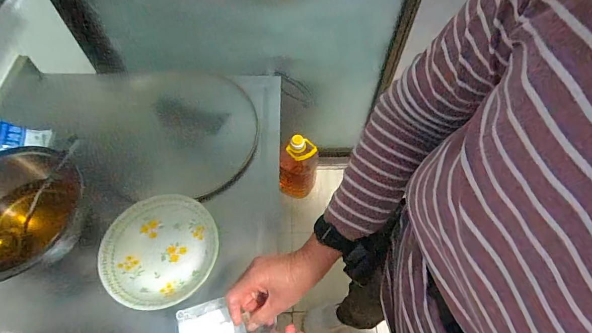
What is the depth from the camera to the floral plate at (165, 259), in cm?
54.1
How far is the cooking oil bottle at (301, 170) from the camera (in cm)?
133.4
